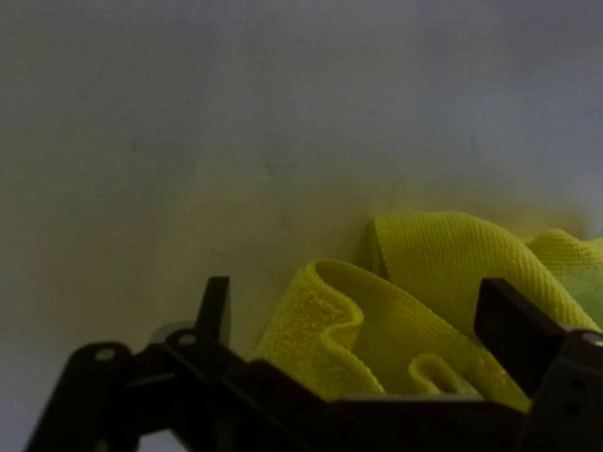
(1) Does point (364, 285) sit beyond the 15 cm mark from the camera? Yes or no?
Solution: yes
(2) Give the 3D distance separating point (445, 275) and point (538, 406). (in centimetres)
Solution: 10.3 cm
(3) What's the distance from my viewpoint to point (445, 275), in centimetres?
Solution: 18.9 cm
